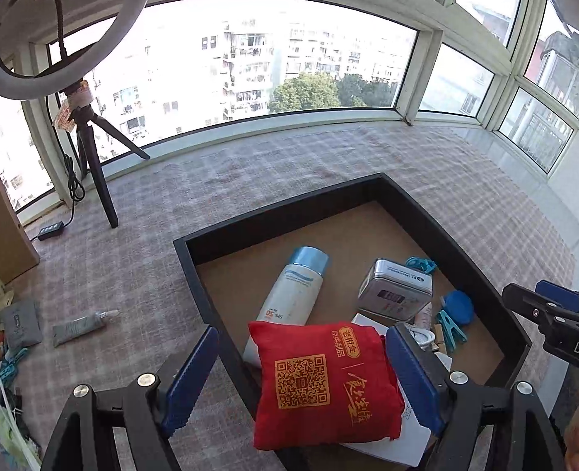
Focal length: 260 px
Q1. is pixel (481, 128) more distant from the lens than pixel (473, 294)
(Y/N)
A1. Y

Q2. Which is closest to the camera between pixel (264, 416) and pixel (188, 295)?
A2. Pixel (264, 416)

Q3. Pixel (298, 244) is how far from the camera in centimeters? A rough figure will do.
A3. Approximately 33 cm

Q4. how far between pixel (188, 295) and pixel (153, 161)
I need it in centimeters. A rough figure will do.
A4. Approximately 30 cm

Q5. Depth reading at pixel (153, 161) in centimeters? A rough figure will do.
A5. Approximately 42 cm

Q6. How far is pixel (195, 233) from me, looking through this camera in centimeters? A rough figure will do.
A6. Approximately 27 cm

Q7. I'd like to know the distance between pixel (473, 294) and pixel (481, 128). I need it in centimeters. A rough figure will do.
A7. Approximately 112 cm

